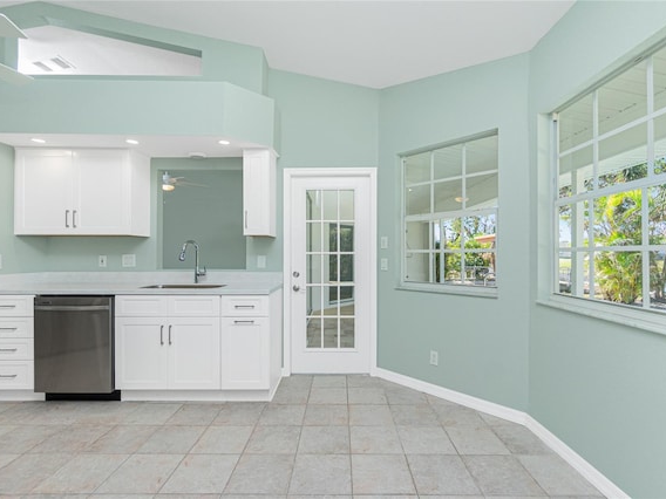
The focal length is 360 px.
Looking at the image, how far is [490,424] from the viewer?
2.54 metres

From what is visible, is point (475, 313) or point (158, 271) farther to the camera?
point (158, 271)

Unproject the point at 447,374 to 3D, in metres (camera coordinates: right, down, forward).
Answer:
(0.96, 1.05, 3.00)

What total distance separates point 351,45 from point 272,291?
7.01ft

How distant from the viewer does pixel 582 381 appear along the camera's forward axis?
2.03 metres

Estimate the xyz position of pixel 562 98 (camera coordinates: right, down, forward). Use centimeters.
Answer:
(145, -95, 225)

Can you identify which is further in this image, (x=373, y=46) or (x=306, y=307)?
(x=306, y=307)

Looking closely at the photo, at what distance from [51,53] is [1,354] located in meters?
2.83

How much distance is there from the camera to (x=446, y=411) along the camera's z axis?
108 inches

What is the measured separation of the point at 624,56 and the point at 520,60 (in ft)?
3.20

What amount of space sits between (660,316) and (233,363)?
2.71 meters

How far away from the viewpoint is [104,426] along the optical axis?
2.56 meters

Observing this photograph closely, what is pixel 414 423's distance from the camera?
8.39ft

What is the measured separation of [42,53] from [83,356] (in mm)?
2980

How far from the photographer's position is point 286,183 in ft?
11.8

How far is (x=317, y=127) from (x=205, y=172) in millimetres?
1207

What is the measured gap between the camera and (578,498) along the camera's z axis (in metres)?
1.76

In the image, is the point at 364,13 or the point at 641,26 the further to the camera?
the point at 364,13

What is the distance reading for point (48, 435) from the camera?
246 cm

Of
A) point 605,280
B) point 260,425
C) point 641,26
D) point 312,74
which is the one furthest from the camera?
point 312,74

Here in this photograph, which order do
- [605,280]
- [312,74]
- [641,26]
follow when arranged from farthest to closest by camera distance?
[312,74], [605,280], [641,26]

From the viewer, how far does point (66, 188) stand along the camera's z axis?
10.8ft

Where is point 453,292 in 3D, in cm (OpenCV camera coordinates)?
(100, 36, 298)
